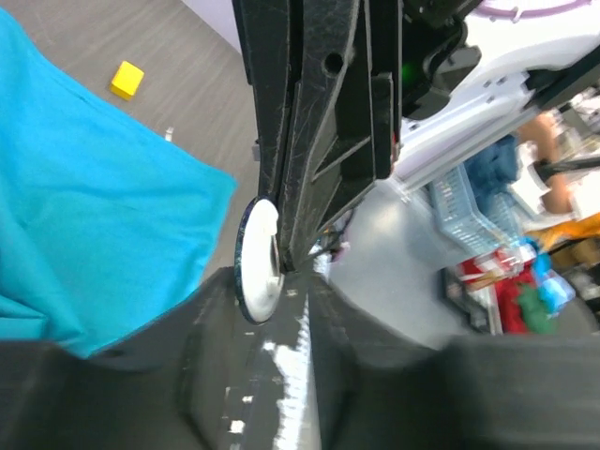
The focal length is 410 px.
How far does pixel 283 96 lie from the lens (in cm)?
16.5

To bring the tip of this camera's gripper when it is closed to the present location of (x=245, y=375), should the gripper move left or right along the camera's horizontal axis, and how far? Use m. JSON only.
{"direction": "left", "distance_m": 0.046}

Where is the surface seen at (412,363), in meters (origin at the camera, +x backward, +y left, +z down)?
(-0.041, -0.011, 0.014)

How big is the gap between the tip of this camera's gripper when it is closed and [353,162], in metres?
0.079

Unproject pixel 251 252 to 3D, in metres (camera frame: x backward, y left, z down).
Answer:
(-0.129, 0.016, 0.009)

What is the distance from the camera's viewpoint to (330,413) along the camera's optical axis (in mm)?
71

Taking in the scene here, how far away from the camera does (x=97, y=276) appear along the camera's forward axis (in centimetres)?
36.9

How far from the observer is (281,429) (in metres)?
0.424

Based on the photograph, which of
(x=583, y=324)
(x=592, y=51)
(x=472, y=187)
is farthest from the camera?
(x=583, y=324)

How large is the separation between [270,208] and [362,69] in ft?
0.259

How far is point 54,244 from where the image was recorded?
1.162 feet

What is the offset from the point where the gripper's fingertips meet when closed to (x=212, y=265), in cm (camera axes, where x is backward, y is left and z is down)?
(-31.6, 9.0, 2.9)

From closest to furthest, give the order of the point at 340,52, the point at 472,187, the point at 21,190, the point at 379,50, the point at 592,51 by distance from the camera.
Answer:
1. the point at 340,52
2. the point at 379,50
3. the point at 21,190
4. the point at 592,51
5. the point at 472,187

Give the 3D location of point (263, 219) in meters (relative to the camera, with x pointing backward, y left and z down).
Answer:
(-0.137, 0.012, -0.002)

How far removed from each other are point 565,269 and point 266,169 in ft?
12.948

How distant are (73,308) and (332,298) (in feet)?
0.914

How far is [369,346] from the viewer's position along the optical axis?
7.7 cm

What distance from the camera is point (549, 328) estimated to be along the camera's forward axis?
1215 mm

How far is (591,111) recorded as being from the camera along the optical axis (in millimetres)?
872

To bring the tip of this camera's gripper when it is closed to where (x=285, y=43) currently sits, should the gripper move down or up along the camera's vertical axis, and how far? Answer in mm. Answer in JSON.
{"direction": "up", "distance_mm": 92}

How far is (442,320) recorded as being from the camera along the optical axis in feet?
2.427

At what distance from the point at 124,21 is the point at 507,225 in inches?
35.34

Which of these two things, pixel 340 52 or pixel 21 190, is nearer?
pixel 340 52

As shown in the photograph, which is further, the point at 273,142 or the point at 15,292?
the point at 15,292

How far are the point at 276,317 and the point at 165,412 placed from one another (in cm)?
44.6

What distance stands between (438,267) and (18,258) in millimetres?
718

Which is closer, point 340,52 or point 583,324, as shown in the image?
point 340,52
